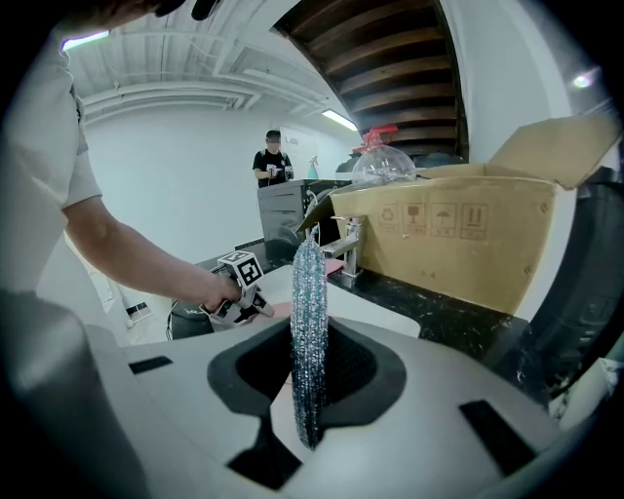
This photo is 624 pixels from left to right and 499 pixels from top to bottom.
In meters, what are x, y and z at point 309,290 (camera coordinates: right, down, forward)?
(-0.002, 0.027, 0.085)

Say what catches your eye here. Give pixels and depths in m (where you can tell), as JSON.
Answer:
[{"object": "cardboard box", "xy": [468, 243]}, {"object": "person", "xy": [273, 157]}, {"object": "scrubber", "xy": [307, 292], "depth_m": 0.084}]

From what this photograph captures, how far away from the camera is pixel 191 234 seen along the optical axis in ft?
5.462

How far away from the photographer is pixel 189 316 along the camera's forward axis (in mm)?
266

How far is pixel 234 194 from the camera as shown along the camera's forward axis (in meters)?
1.968

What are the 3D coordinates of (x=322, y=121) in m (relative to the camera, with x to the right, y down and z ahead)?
(0.219, -2.803, 2.726)

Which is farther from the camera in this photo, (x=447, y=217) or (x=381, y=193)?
(x=381, y=193)

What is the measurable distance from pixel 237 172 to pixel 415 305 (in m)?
2.451

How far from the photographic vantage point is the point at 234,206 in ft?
6.582

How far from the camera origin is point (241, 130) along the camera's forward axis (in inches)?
70.10

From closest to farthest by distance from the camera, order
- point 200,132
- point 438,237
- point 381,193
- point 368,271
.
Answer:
point 438,237
point 381,193
point 368,271
point 200,132

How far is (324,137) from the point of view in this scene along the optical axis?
9.421 feet

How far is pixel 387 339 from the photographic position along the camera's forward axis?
0.065m

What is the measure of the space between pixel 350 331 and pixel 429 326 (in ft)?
0.891

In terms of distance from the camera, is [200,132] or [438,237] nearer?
[438,237]

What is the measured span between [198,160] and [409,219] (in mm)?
2403

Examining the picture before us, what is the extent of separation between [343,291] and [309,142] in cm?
319.3

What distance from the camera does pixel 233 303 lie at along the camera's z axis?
286 millimetres
